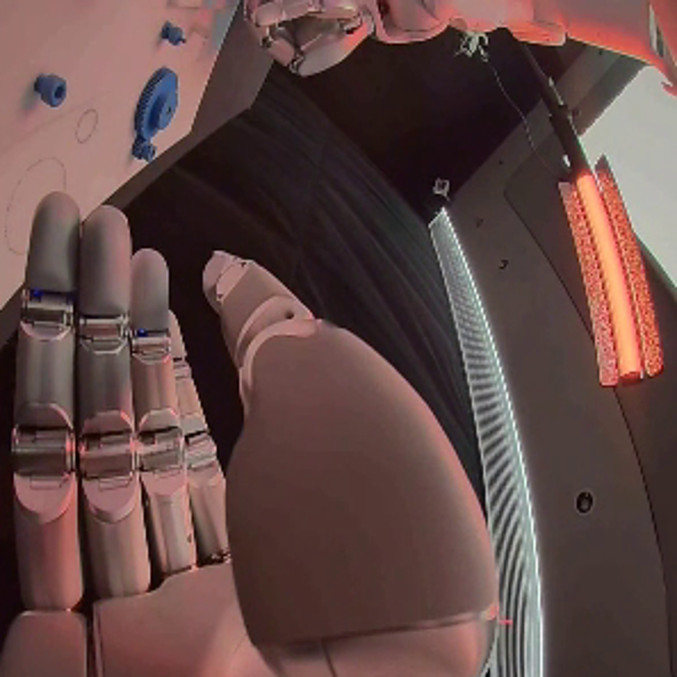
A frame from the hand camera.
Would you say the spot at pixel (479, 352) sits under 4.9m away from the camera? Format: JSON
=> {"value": true}
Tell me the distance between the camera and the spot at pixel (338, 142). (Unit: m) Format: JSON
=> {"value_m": 2.14}
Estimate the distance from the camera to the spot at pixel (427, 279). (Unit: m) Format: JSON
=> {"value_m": 2.20}
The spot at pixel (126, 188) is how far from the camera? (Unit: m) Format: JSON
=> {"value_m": 0.29}
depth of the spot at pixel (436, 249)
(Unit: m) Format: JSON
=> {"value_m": 2.87}
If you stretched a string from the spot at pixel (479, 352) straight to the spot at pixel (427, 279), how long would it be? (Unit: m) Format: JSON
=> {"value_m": 0.54}
